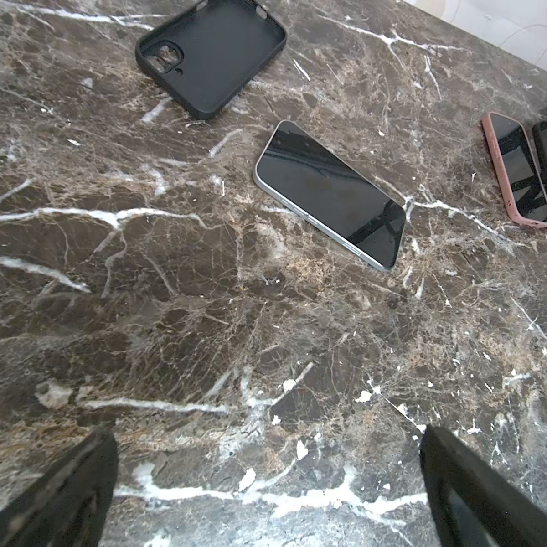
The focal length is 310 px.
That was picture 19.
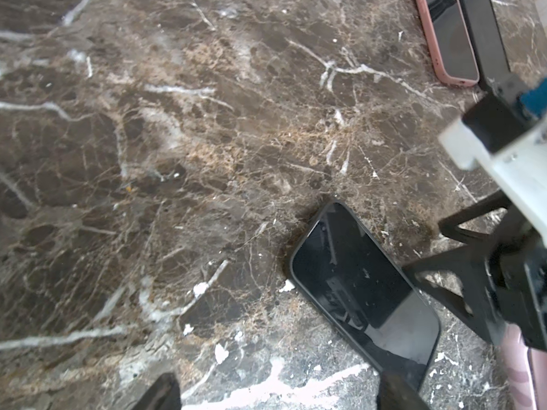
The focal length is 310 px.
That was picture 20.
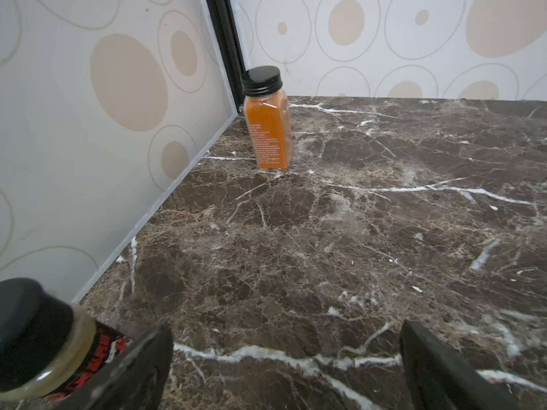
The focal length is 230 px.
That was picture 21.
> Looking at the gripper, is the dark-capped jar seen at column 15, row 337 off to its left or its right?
Left.
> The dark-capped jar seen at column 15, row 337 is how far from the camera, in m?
0.093 m.
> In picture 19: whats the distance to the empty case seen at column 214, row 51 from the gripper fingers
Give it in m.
0.300 m.
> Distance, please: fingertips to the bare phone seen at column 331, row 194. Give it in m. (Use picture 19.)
0.215 m.
